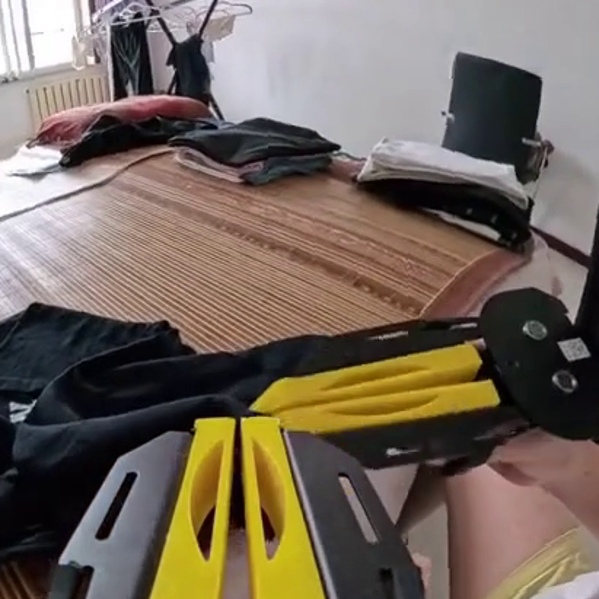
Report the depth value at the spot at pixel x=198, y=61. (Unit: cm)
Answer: 340.9 centimetres
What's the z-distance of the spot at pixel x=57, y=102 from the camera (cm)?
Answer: 443.5 centimetres
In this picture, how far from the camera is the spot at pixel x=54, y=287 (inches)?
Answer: 30.7 inches
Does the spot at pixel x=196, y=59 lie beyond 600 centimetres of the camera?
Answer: no
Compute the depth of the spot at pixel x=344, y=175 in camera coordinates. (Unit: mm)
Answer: 1452 millimetres
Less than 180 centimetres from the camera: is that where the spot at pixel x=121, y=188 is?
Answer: yes
